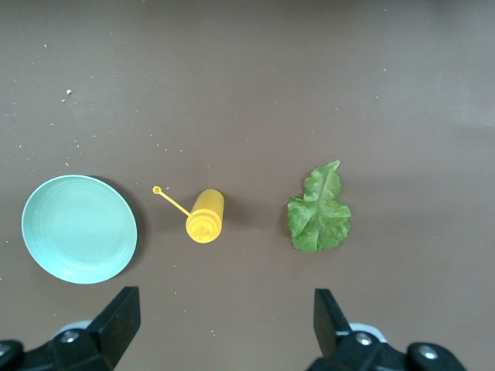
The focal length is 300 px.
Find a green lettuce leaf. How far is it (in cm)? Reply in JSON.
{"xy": [319, 219], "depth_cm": 53.3}
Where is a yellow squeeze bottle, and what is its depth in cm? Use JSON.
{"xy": [205, 216], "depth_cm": 38.8}
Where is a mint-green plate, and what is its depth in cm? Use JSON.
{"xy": [80, 229], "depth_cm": 53.6}
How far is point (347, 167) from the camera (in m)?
0.527
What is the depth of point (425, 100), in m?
0.508
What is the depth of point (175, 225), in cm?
54.2
